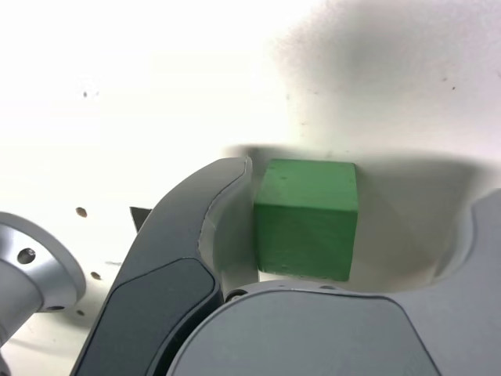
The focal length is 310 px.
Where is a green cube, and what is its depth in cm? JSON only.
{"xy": [305, 218], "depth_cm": 11.9}
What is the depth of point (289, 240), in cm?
12.5
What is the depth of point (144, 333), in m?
0.06
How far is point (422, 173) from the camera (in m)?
0.14
